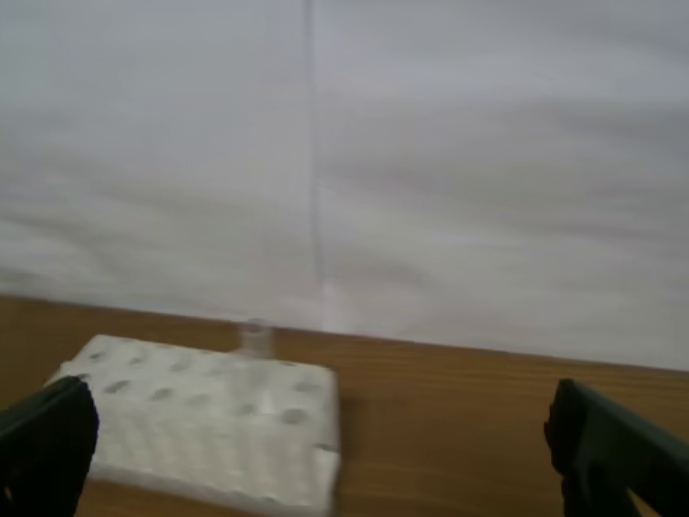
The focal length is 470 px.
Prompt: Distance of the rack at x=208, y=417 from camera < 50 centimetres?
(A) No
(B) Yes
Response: (B) Yes

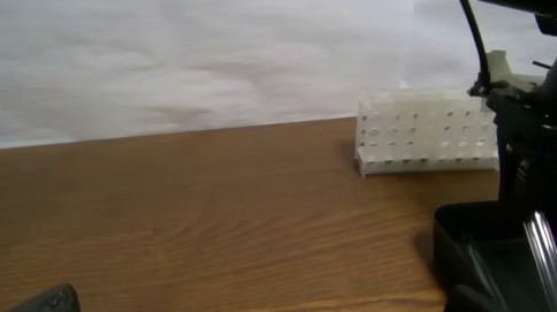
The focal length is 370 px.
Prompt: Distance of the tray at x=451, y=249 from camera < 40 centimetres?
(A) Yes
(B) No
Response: (A) Yes

